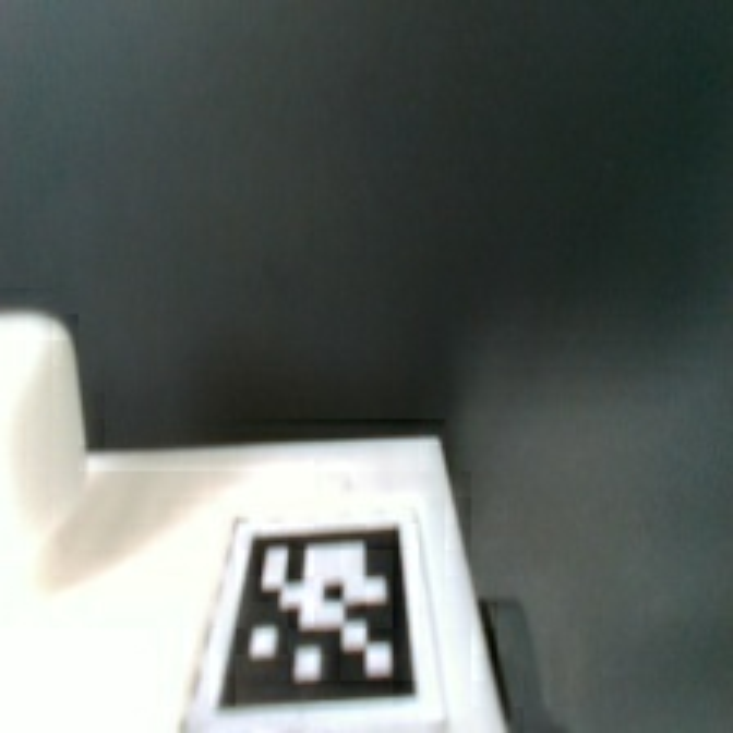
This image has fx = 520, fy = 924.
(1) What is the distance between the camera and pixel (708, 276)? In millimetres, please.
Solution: It's roughly 95 millimetres from the lens.
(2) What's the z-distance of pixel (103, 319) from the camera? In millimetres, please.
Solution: Maybe 92 millimetres.
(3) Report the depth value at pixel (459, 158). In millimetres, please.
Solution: Close to 91 millimetres.
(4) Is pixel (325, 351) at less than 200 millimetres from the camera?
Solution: yes
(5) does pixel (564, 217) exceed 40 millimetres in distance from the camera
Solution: yes
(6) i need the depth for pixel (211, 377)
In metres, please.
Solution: Roughly 0.095 metres.
